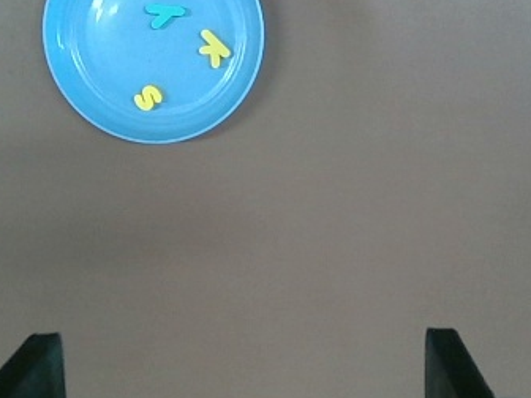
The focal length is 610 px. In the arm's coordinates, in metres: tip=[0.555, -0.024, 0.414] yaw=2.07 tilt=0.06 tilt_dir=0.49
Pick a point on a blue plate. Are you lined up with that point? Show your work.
Blue plate: at (152, 18)
Where the gripper would land: (275, 113)
Offset right in the image ≈ -0.112 m
Offset up in the image ≈ 0.092 m
Image right, in the arm's axes = (cos(yaw), sin(yaw)) = (cos(2.07), sin(2.07)) = (-0.479, 0.878)
Image up, in the arm's axes = (-sin(yaw), cos(yaw)) = (-0.878, -0.479)
Move = offset right × image right + offset up × image up = -0.112 × (-0.479, 0.878) + 0.092 × (-0.878, -0.479) = (-0.027, -0.142) m
New position = tip + move = (0.555, -0.024) + (-0.027, -0.142) = (0.528, -0.166) m
Distance to move = √((-0.027)² + (-0.142)²) = 0.145 m
Lined up (within 0.02 m)? 0.145 ≥ 0.02, so no
